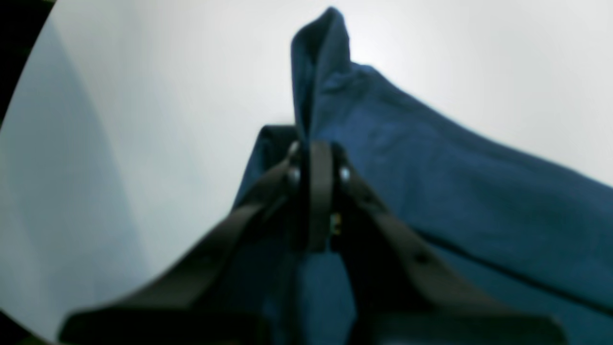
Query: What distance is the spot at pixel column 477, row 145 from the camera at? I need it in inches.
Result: The camera is 7 inches from the spot at pixel column 477, row 145.
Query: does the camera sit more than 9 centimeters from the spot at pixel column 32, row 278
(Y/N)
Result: Y
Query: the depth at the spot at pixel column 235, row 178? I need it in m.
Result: The depth is 0.17 meters.
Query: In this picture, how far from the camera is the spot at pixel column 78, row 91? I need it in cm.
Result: It's about 17 centimeters away.
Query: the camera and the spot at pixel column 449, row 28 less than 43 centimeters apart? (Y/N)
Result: Y
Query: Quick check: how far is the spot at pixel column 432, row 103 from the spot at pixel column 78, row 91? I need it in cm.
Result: Around 23 centimeters, point to point.
